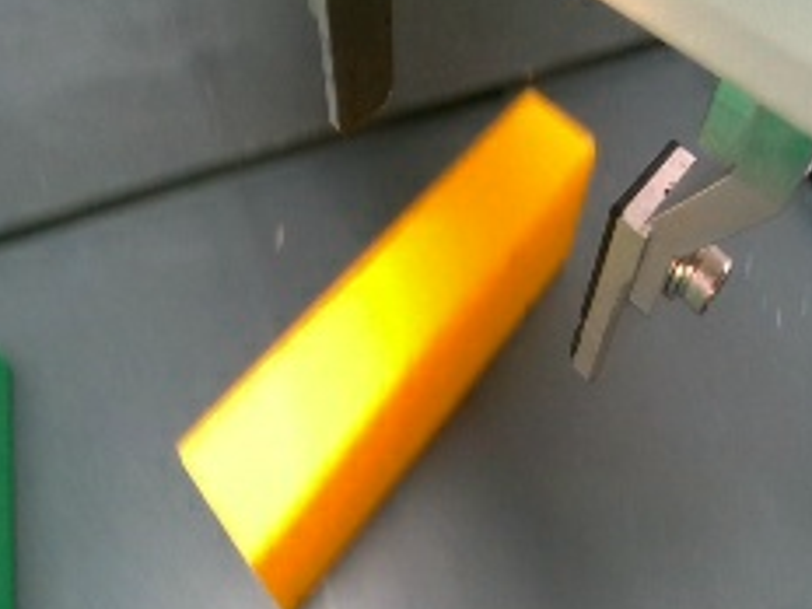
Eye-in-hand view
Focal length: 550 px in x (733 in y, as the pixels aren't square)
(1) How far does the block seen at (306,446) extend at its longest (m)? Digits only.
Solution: 0.149
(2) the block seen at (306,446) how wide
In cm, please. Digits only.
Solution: 5.3
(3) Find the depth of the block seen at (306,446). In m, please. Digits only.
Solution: 0.140
